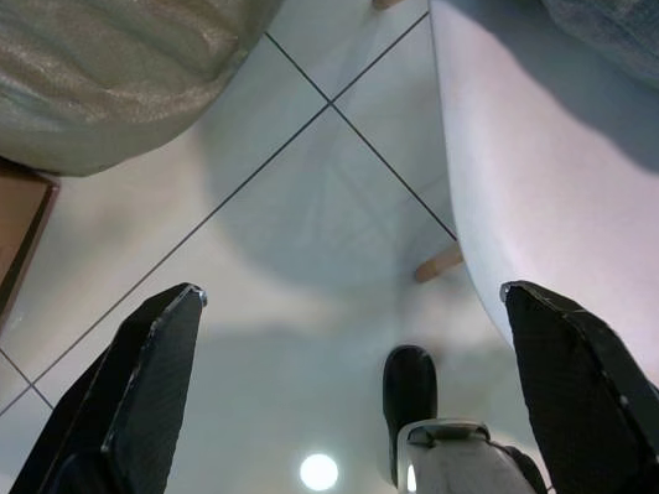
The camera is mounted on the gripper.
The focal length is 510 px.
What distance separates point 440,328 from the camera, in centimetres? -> approx. 67.9 centimetres
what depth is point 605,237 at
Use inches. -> approx. 10.7 inches
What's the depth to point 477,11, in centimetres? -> approx. 25.9 centimetres
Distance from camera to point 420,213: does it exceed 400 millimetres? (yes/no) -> yes
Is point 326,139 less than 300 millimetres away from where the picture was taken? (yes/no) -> no
